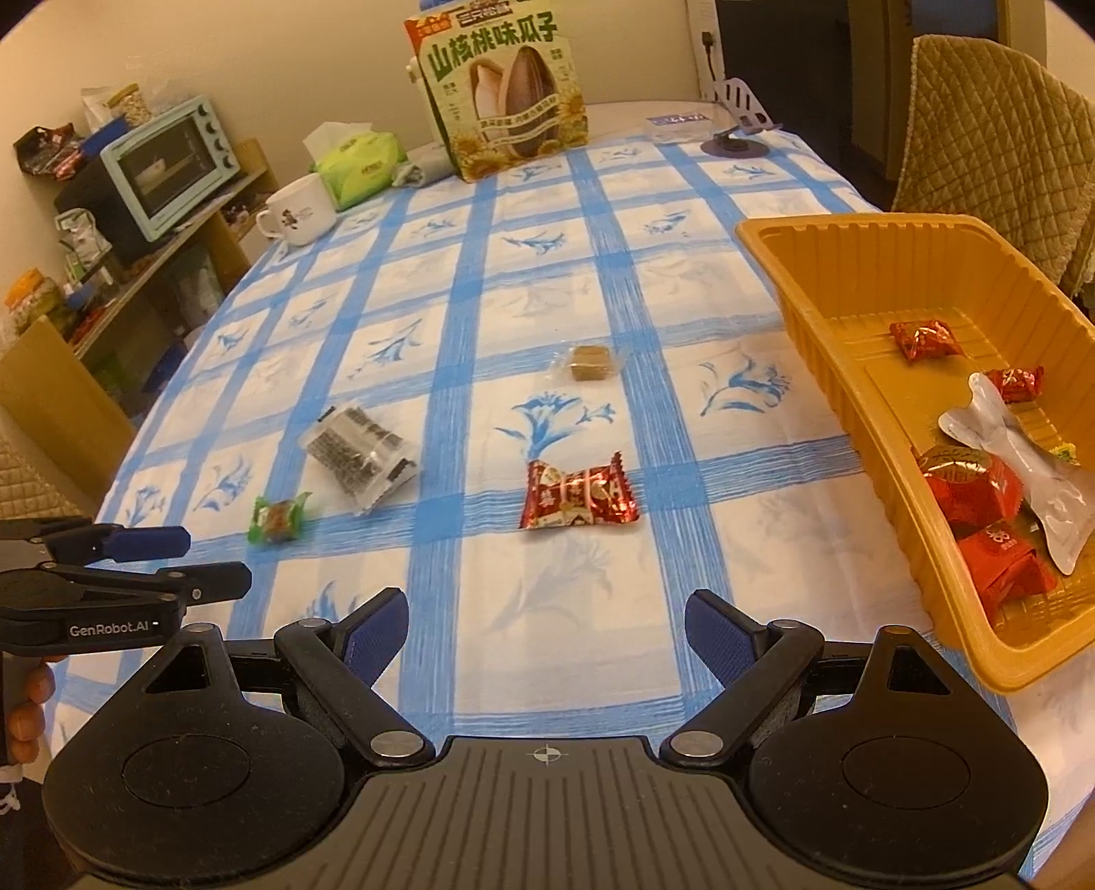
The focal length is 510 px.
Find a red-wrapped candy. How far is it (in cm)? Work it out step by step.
Pixel: (579, 493)
Endpoints: (525, 494), (631, 487)
Apparent span = sqrt((631 - 525)**2 + (494 - 487)**2) = 106 px
True span ~ 5.0 cm
Depth = focal length * true span / apparent span = 510 * 5.0 / 106 = 24.1 cm
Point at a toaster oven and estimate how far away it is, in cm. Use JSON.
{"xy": [165, 165], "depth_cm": 86.6}
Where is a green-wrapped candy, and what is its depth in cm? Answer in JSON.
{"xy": [278, 519], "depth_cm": 27.1}
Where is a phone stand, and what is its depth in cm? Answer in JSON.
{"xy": [736, 117], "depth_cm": 45.9}
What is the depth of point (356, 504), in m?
0.28
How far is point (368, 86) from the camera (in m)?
1.01
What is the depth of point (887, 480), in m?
0.18
